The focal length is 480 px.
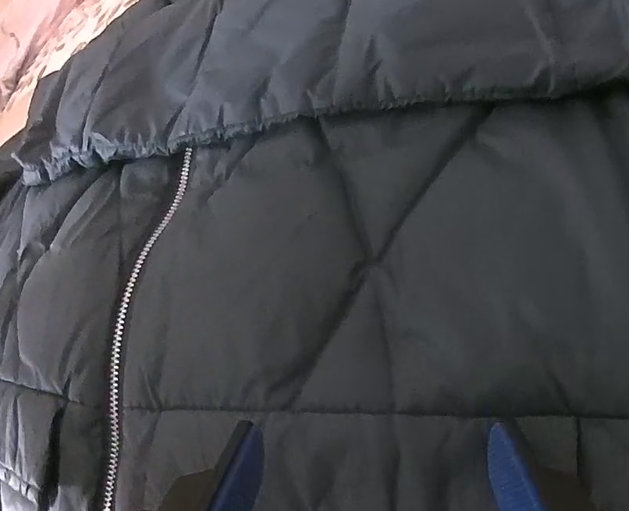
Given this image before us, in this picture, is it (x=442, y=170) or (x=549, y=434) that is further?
(x=442, y=170)

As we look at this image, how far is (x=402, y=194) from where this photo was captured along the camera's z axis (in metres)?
0.159

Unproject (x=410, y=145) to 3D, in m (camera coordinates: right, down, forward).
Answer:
(0.033, -0.040, 0.168)

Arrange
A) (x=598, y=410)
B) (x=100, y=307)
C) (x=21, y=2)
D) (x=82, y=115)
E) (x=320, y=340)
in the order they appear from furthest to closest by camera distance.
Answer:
(x=21, y=2), (x=82, y=115), (x=100, y=307), (x=320, y=340), (x=598, y=410)

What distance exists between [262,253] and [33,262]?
0.186m

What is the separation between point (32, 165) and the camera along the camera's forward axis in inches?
12.18

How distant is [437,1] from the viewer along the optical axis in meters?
0.174

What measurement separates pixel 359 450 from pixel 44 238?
9.78 inches

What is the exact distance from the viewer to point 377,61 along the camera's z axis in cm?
17.7

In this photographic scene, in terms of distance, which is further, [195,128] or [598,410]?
[195,128]

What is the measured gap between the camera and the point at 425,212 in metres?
0.152

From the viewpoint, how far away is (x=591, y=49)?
140 millimetres

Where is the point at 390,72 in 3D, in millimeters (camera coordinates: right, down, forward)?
(27, -70, 174)

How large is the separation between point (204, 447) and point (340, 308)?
0.214 ft

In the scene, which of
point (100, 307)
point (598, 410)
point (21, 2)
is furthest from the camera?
point (21, 2)

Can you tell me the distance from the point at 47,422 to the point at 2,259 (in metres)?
0.157

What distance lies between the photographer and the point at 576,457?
0.100m

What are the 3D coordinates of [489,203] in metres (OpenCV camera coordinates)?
(0.053, -0.017, 0.142)

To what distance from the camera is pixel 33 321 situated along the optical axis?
0.236 metres

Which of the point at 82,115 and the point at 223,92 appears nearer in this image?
the point at 223,92

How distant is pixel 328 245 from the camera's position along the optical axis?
6.37 inches

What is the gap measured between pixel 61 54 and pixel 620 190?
71.4 cm

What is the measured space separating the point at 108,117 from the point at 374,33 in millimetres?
175
